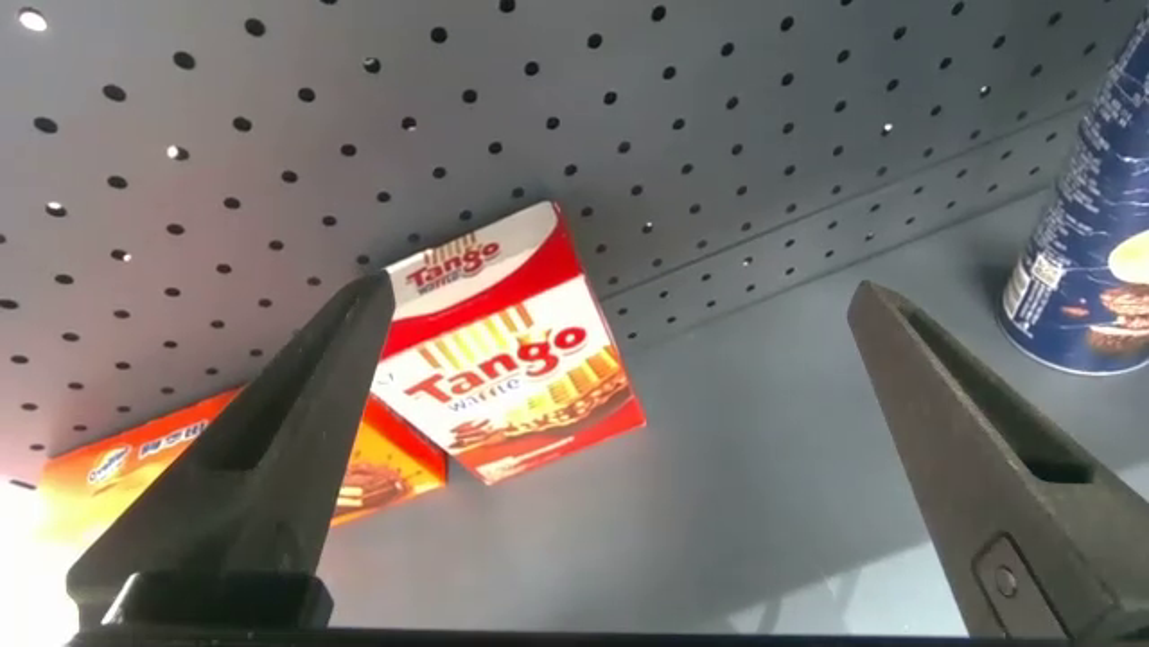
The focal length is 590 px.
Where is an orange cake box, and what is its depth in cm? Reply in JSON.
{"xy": [499, 374], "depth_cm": 25.2}
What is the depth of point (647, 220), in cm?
28.4
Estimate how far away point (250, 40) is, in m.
0.183
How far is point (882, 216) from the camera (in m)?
0.326
